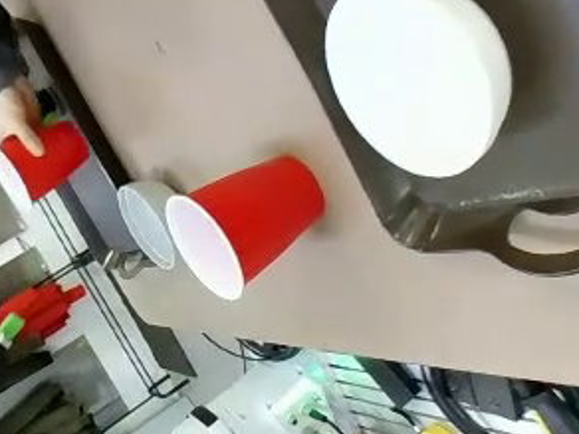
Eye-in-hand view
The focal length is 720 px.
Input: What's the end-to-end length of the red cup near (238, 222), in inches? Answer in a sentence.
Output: In the real world, the longest dimension of the red cup near (238, 222) is about 5.2 in.
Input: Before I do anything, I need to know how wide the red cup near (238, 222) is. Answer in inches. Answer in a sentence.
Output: A grasp on the red cup near (238, 222) requires a jaw opening of about 3.0 in.
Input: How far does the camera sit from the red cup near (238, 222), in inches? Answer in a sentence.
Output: As far as I can tell, the red cup near (238, 222) is 21.6 in from the camera.
